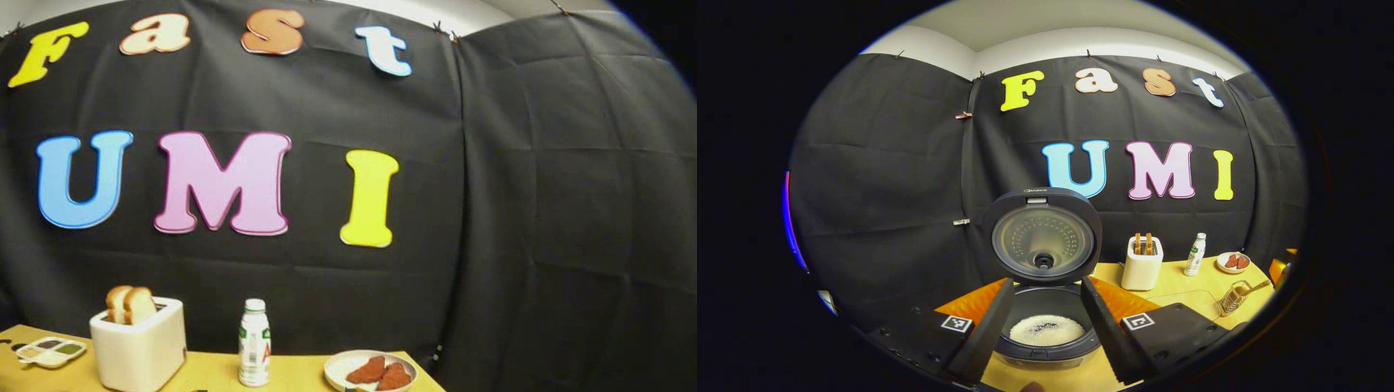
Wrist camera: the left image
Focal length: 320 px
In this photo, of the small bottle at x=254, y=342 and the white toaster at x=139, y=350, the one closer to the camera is the white toaster.
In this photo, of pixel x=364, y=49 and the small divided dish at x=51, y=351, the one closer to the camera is the small divided dish at x=51, y=351.
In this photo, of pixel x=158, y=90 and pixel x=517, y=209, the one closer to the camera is pixel x=158, y=90.
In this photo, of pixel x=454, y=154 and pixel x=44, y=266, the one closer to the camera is pixel x=44, y=266.
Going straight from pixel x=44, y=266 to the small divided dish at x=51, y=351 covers 31.6cm.
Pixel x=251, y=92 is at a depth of 84.9cm.
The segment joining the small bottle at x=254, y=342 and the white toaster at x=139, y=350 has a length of 21.7cm.
